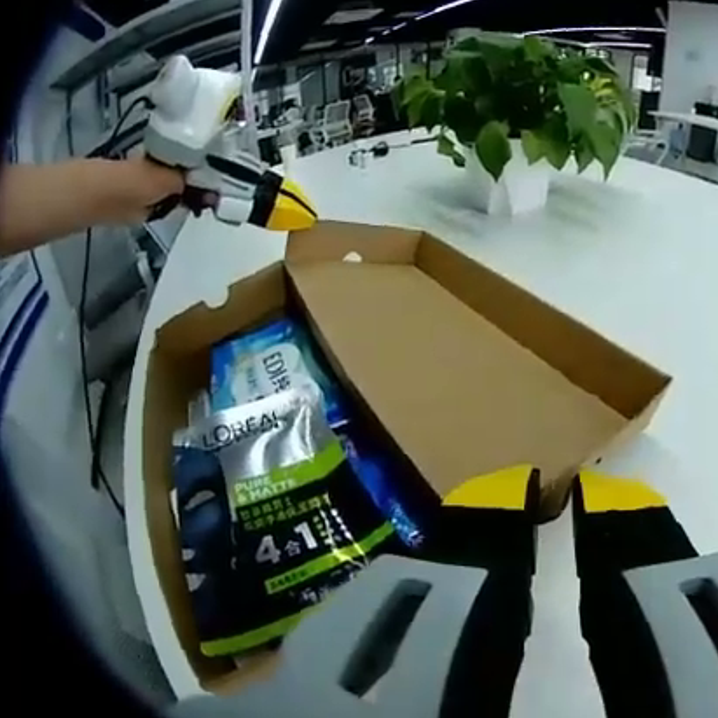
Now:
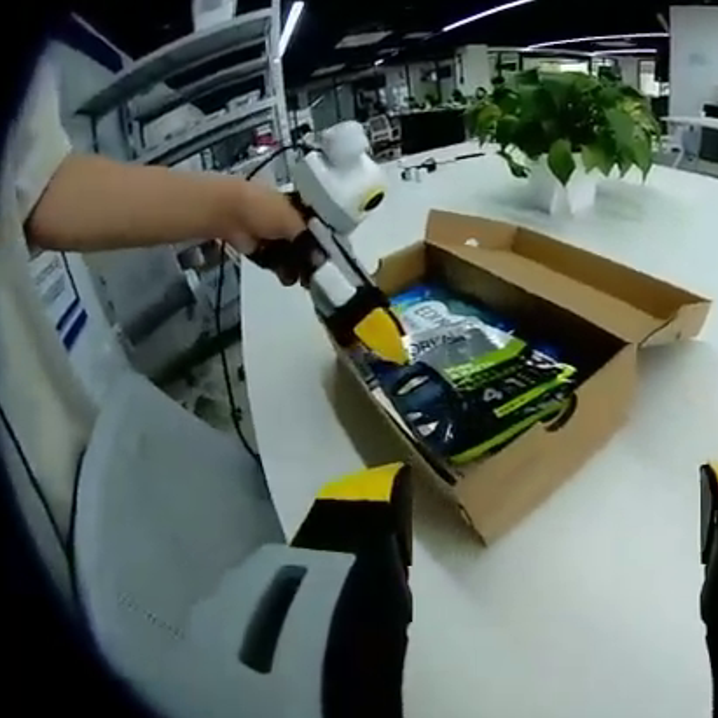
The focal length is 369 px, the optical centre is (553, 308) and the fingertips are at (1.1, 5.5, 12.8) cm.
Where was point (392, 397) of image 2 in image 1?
[180, 510]
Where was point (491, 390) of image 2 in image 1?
[270, 542]
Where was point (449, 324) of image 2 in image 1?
[285, 390]
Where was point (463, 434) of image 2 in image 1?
[221, 611]
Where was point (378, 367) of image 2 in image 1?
[184, 452]
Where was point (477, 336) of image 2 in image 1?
[294, 425]
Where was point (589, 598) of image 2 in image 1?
out of view
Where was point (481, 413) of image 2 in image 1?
[251, 579]
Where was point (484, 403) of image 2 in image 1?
[255, 565]
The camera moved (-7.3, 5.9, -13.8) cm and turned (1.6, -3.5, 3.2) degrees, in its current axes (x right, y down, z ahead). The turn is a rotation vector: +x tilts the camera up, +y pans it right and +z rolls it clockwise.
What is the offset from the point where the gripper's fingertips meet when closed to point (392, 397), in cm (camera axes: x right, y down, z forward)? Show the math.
In image 1: (180, 510)
Lens distortion: too large to triangulate
Depth by eye ≈ 23.8 cm
Right of the camera ≈ -11.4 cm
Down from the camera ≈ 6.3 cm
Offset = (right, down, depth) - fingertips = (-11.4, 6.3, 23.8) - (1.1, 5.5, 12.8) = (-12.5, 0.8, 11.0) cm
Between the fingers? no
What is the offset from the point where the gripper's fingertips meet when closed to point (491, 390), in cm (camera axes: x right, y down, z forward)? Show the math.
In image 1: (270, 542)
Lens distortion: too large to triangulate
Depth by eye ≈ 24.6 cm
Right of the camera = (x - centre x) * depth / focal length = (491 - 553) * 24.6 / 369 = -4.1 cm
Down from the camera = (y - centre y) * depth / focal length = (390 - 308) * 24.6 / 369 = 5.5 cm
Offset = (right, down, depth) - fingertips = (-4.1, 5.5, 24.6) - (1.1, 5.5, 12.8) = (-5.2, 0.0, 11.8) cm
Between the fingers? no
